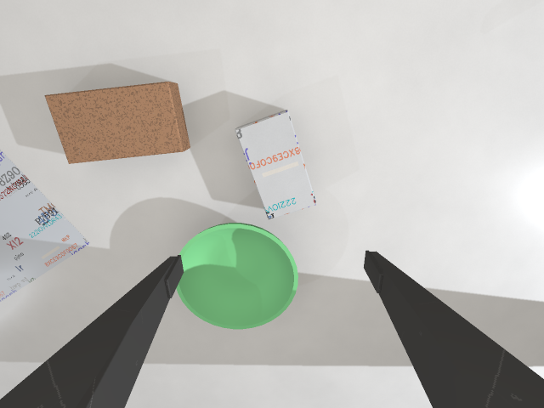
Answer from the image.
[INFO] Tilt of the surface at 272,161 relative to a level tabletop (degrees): 0 deg
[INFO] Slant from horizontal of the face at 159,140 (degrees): 0 deg
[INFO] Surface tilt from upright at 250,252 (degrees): 90 deg
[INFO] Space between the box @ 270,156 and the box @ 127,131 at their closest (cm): 3.5cm
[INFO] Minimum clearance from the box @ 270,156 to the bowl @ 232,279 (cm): 0.7cm
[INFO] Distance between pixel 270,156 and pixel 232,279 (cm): 11.0cm
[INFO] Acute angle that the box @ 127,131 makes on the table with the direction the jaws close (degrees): 5 deg
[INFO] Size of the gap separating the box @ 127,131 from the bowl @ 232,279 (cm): 5.3cm
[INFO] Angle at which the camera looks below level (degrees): 70 deg
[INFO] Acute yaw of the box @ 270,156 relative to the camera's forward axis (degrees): 16 deg
